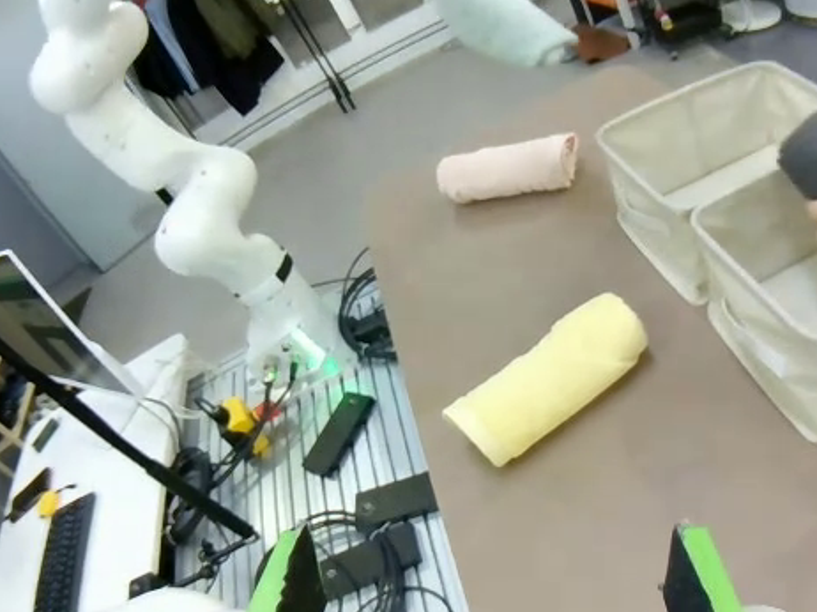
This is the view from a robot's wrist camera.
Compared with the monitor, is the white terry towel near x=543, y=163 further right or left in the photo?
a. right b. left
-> a. right
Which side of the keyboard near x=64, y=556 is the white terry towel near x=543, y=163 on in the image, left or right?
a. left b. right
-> b. right
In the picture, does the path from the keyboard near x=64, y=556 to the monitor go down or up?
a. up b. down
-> a. up
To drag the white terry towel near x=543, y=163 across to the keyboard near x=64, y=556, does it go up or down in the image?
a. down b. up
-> a. down
